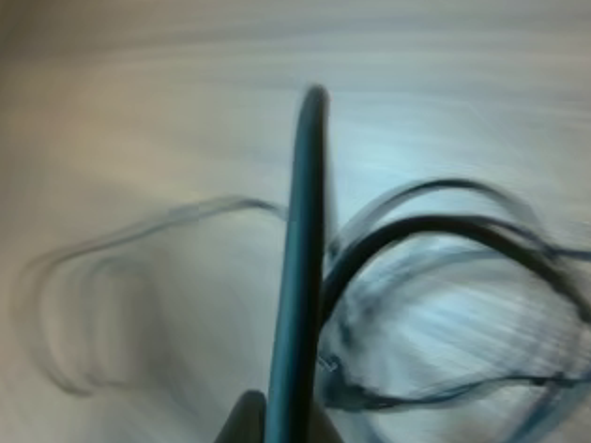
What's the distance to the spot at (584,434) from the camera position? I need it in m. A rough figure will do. 0.24 m.
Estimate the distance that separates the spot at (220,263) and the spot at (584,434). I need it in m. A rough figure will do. 0.23 m.
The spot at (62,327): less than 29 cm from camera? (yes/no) No.
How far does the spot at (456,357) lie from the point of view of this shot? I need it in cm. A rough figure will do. 28 cm.
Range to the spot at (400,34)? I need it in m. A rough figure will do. 0.36 m.
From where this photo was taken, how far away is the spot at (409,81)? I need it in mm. 344 mm.
